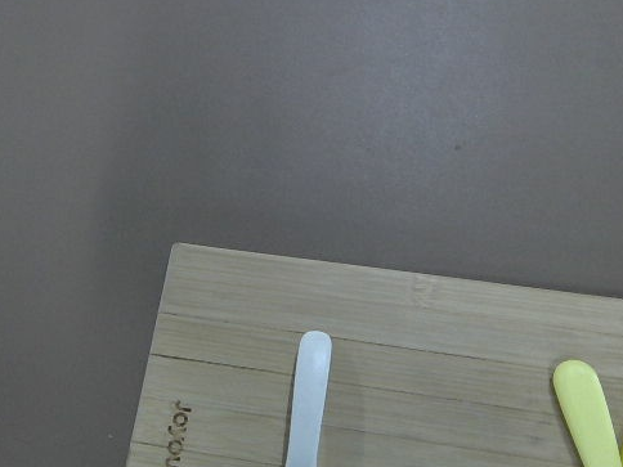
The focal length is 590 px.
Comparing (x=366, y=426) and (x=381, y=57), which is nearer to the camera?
(x=366, y=426)

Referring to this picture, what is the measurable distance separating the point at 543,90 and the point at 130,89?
267 millimetres

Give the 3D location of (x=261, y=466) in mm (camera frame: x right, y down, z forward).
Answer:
(-25, 118, 307)

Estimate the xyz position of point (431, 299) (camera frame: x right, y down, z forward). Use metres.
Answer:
(0.066, 0.036, 0.331)

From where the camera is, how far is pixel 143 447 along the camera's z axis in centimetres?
31.0

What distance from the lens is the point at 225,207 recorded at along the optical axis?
362 millimetres

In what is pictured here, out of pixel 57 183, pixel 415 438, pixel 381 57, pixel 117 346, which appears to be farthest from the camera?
pixel 381 57

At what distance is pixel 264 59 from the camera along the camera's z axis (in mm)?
390

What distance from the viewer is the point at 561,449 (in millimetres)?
310

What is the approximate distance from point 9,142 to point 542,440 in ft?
1.172

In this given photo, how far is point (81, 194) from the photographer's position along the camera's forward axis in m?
0.364

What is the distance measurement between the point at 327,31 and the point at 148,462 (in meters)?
0.285

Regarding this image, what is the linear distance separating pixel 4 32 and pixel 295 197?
23.5 centimetres

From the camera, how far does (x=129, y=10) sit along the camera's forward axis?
0.400 metres

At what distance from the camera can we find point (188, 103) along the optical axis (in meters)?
0.381

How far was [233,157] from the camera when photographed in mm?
371

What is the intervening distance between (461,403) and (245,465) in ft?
0.379

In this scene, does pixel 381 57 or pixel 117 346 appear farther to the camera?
pixel 381 57

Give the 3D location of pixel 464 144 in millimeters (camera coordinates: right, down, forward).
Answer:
(95, -55, 373)

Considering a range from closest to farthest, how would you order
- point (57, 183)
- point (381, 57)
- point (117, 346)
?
point (117, 346) → point (57, 183) → point (381, 57)

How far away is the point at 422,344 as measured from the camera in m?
0.324

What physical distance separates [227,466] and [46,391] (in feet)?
0.369
